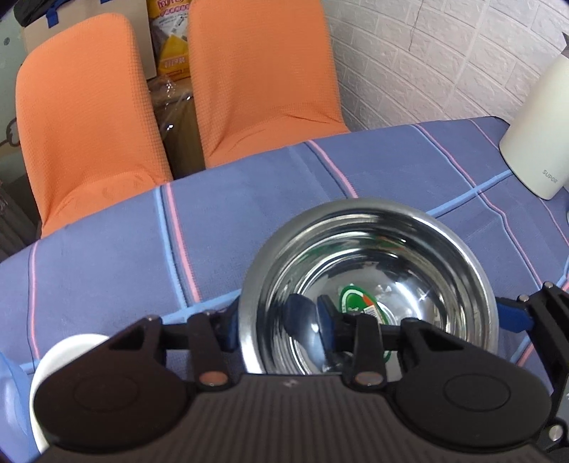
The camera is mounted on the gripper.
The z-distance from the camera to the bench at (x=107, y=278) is 16.0 centimetres.
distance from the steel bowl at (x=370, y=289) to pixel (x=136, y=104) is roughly 53.5 centimetres
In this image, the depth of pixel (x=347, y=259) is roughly 15.8 centimetres.
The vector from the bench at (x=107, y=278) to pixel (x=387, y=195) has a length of 24.0 centimetres.
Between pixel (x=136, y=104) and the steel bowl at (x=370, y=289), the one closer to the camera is the steel bowl at (x=370, y=289).
